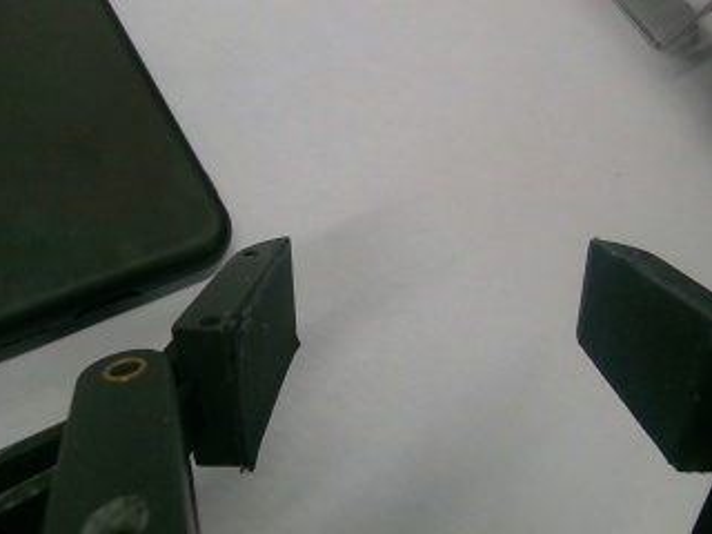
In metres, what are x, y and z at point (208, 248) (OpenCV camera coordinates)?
(-0.041, -0.005, 0.137)

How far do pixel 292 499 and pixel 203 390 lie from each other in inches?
2.77

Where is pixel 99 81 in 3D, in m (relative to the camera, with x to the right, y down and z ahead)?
(-0.073, -0.053, 0.142)

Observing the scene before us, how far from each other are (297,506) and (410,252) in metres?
0.087

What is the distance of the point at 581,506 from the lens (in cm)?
15.5

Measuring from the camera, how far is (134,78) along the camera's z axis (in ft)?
0.484

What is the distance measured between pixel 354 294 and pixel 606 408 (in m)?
0.106

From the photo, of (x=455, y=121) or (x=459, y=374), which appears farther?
(x=455, y=121)

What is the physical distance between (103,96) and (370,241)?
0.294ft

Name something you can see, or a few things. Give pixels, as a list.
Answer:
- clear tray (668, 18)

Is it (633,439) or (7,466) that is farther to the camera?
(633,439)

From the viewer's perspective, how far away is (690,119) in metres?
0.286

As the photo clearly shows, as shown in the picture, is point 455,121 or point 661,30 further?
point 661,30

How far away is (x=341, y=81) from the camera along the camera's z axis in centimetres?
19.0

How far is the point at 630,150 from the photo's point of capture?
9.74 inches

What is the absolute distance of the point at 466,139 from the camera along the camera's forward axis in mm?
203

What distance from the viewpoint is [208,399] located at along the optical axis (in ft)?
0.234

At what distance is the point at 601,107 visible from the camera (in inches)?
9.92
